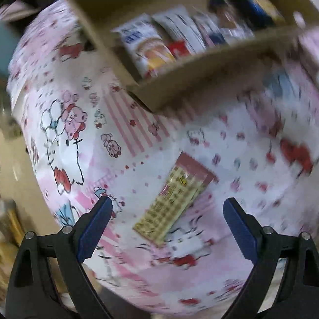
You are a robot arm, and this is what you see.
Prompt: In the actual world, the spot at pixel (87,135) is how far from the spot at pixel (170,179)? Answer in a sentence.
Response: The spot at pixel (87,135) and the spot at pixel (170,179) are 4.3 inches apart.

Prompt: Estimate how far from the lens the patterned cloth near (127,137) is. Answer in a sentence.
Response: From the look of it, the patterned cloth near (127,137) is 6.0 inches from the camera.

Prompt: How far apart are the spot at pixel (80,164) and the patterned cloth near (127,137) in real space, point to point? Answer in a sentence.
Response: The segment joining the spot at pixel (80,164) and the patterned cloth near (127,137) has a length of 2.6 inches.

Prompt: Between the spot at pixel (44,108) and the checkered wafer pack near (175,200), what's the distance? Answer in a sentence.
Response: The estimated distance from the checkered wafer pack near (175,200) to the spot at pixel (44,108) is 9.3 inches.

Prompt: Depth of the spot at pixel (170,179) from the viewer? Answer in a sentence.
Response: The distance between the camera and the spot at pixel (170,179) comes out to 5.3 inches.

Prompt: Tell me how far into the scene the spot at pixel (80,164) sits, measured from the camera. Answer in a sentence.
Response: The range from the camera to the spot at pixel (80,164) is 6.3 inches.

